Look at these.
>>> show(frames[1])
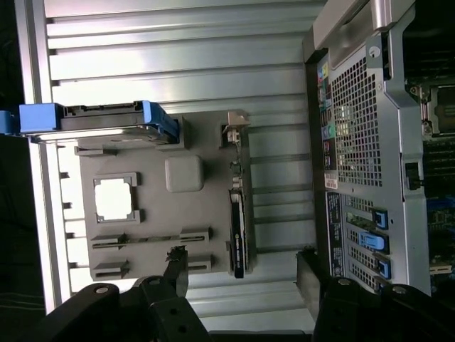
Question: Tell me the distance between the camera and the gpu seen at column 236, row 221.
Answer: 288 millimeters

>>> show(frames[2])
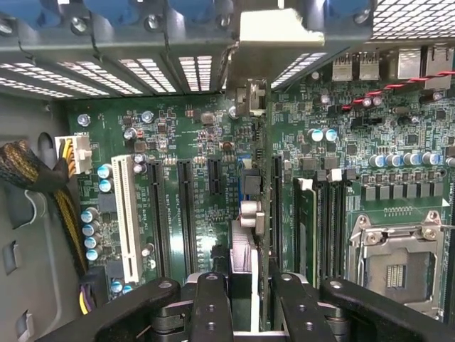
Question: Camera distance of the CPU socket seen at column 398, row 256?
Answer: 212 millimeters

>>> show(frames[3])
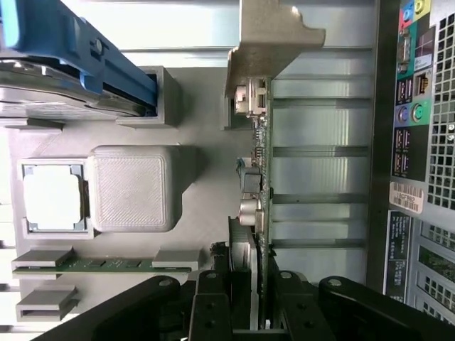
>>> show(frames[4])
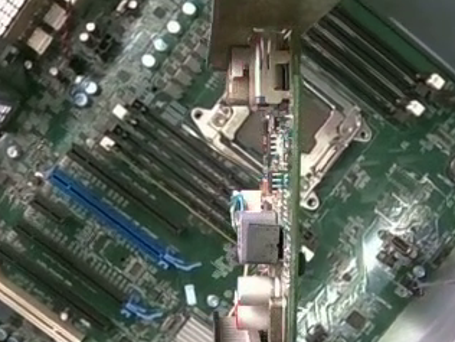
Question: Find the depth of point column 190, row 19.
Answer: 372 millimeters

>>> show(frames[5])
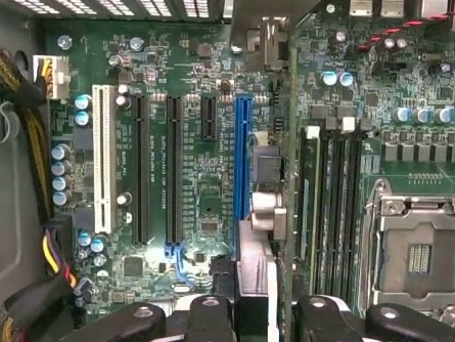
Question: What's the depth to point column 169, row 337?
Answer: 102 millimeters

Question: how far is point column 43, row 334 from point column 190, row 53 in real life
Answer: 169 millimeters

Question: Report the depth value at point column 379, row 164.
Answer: 248 millimeters

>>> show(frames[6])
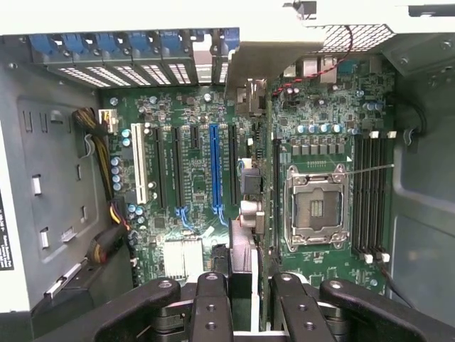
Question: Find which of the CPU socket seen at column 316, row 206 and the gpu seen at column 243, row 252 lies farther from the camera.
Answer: The CPU socket

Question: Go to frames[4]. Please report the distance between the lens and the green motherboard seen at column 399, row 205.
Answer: 381 millimeters

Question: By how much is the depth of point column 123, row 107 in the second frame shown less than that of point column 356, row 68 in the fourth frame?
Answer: 189 millimeters

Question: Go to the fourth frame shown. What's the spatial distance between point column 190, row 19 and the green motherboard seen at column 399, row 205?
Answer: 183 millimeters

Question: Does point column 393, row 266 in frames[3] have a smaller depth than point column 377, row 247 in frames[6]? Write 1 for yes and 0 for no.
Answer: 1

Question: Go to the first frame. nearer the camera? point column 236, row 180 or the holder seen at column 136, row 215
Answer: Point column 236, row 180

